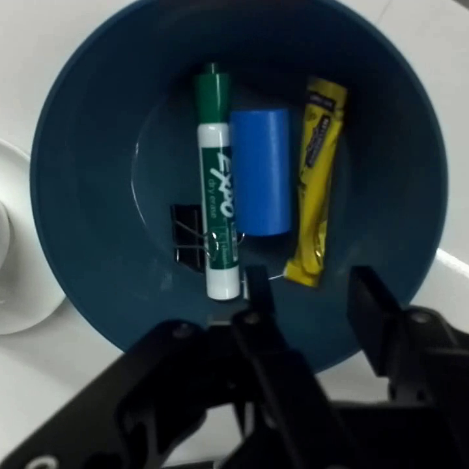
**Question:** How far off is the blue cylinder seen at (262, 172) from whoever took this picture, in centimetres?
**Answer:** The blue cylinder seen at (262, 172) lies at roughly 23.2 centimetres from the camera.

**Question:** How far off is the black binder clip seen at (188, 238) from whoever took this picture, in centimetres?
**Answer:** The black binder clip seen at (188, 238) lies at roughly 26.3 centimetres from the camera.

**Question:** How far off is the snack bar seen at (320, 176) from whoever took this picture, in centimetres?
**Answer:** The snack bar seen at (320, 176) lies at roughly 24.1 centimetres from the camera.

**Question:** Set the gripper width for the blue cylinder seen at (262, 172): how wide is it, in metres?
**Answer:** Width-wise, the blue cylinder seen at (262, 172) comes in at 0.030 metres.

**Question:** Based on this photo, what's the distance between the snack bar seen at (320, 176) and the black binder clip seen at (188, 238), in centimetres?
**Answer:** The straight-line distance between the snack bar seen at (320, 176) and the black binder clip seen at (188, 238) is 7.8 centimetres.

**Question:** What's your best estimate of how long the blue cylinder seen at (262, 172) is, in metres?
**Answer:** The longest measurement of the blue cylinder seen at (262, 172) is around 0.062 metres.

